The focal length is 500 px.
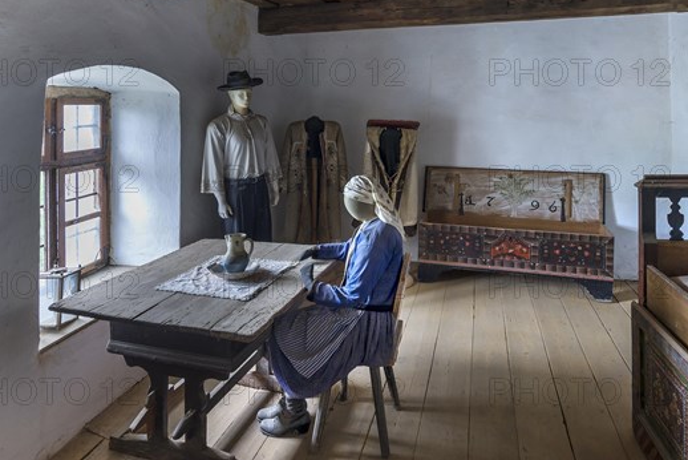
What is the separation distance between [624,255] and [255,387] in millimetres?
3625

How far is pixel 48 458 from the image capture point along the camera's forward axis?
7.48 ft

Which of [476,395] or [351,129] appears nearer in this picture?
[476,395]

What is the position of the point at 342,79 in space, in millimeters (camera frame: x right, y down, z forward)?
(-19, -1507, 4979)

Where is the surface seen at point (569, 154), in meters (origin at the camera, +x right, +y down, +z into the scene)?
(2.08, -0.69, 4.58)

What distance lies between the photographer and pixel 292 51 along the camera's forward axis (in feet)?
16.0

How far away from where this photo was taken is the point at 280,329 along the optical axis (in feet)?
6.88

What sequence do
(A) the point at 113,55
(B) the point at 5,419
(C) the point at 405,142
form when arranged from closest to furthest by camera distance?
(B) the point at 5,419
(A) the point at 113,55
(C) the point at 405,142

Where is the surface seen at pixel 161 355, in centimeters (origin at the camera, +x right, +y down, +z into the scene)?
(-71, 49, 200)

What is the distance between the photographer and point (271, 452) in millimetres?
2283

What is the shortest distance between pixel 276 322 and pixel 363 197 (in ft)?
2.11

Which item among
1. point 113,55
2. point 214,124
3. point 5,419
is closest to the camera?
point 5,419

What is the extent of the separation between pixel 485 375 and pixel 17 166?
2.58 meters

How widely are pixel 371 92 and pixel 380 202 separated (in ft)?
9.98

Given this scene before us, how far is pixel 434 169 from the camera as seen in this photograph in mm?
4914

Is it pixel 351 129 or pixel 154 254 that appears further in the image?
pixel 351 129

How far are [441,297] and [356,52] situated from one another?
98.7 inches

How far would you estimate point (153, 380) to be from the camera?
7.03ft

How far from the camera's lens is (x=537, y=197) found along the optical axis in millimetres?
4651

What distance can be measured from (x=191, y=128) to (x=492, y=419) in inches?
97.5

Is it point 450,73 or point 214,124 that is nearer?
point 214,124

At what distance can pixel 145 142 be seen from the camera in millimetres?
3201

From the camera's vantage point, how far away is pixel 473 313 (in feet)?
12.9
